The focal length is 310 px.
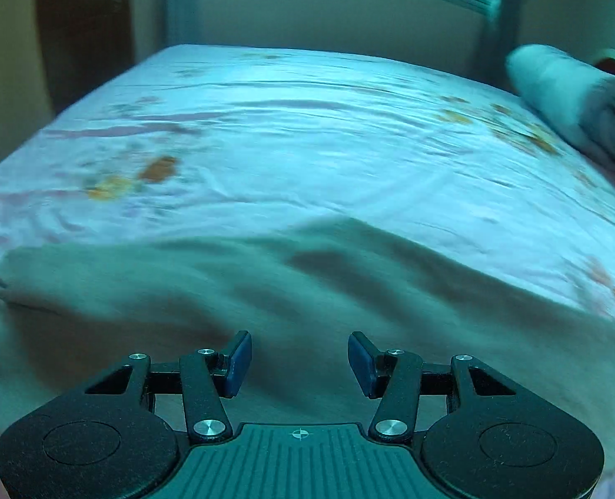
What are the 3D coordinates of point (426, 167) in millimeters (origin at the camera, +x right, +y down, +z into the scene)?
(171, -119, 409)

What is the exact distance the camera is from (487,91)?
938 mm

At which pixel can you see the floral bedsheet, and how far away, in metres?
(301, 143), 0.421 metres

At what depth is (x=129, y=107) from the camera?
527 millimetres

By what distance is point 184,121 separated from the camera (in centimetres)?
47.2

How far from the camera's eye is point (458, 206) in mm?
349

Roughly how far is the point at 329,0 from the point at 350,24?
0.572ft

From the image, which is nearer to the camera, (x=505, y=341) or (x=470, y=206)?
(x=505, y=341)

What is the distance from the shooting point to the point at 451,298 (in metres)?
0.23

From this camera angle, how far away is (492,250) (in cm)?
30.0

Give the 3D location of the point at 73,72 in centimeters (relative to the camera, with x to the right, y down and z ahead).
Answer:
(-147.8, -116.9, 130.2)

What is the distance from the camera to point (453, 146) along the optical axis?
1.552 feet

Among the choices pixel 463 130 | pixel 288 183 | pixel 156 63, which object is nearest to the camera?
pixel 288 183

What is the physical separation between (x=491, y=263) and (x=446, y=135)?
321 mm

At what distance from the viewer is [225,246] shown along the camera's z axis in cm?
25.1

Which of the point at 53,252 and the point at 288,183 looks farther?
the point at 288,183

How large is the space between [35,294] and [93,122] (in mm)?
455

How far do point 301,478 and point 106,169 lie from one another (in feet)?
1.52
